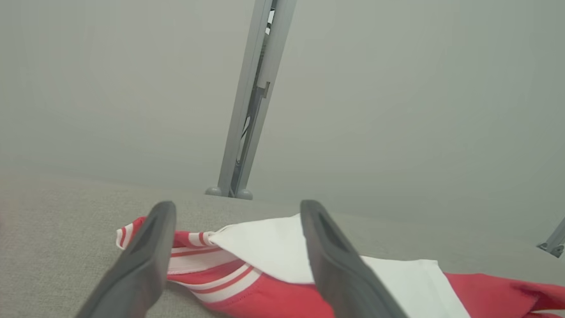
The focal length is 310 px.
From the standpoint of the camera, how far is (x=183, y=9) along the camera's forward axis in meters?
0.573

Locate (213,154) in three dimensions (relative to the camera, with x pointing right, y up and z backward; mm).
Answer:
(-154, 10, -687)

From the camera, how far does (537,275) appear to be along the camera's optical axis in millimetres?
482

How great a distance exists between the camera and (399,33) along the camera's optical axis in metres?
0.681

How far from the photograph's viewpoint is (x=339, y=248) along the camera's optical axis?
0.084 m

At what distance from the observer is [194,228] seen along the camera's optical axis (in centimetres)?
33.1

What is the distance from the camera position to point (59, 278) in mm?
217

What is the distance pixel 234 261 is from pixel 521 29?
801mm

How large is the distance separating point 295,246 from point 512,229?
3.014 ft

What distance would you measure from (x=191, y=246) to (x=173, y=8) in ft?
1.611

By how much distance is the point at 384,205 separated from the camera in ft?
2.731

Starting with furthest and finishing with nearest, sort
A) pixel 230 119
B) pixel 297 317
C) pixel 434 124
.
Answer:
pixel 434 124
pixel 230 119
pixel 297 317

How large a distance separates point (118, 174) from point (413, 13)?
2.278 ft

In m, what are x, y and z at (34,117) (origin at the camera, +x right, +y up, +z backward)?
(-0.498, 0.088, -0.576)

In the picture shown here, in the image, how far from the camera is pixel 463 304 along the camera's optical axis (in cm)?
28.2

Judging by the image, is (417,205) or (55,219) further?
(417,205)

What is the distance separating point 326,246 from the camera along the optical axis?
0.270 ft

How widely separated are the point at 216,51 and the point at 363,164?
420 mm

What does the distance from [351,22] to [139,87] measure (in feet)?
1.430

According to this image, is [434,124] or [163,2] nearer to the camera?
[163,2]

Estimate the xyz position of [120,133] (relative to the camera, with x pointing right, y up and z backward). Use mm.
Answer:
(-337, 55, -626)

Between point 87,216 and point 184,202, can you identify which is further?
point 184,202

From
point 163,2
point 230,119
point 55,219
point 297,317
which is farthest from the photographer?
point 230,119
